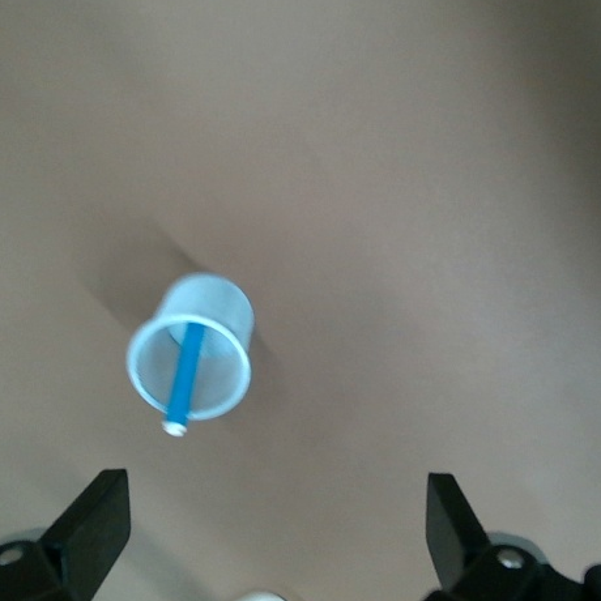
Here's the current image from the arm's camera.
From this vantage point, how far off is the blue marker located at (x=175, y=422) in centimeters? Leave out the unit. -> 37.1
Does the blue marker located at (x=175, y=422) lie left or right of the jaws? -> left
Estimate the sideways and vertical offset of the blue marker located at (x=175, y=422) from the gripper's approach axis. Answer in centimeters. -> 9.1 to the left, 5.3 down
